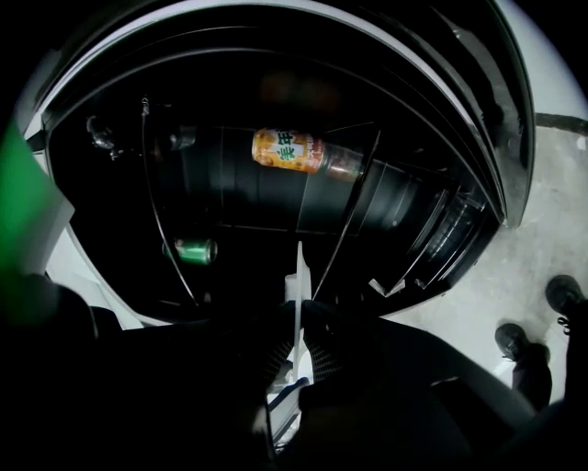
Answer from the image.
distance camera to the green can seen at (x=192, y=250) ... 25 cm
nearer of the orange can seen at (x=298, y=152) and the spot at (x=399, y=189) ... The orange can seen at (x=298, y=152)
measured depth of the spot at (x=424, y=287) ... 35 cm
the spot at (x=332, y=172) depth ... 22 cm
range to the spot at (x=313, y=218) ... 38 cm
